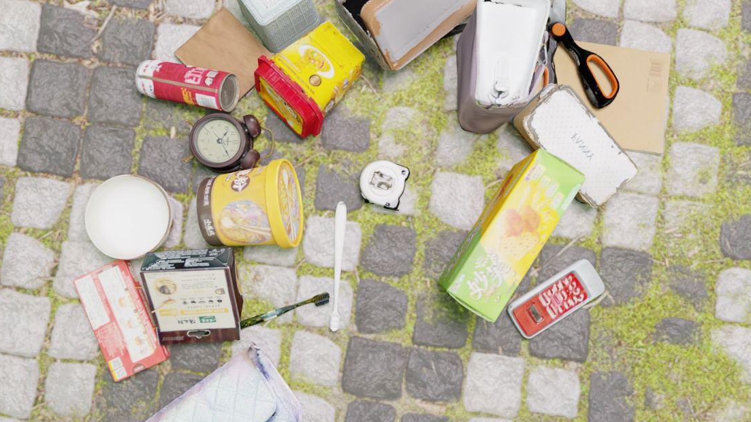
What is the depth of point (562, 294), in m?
0.86
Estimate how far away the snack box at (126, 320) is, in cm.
85.7
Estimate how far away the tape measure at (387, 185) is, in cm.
87.3
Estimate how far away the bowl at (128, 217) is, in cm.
85.0
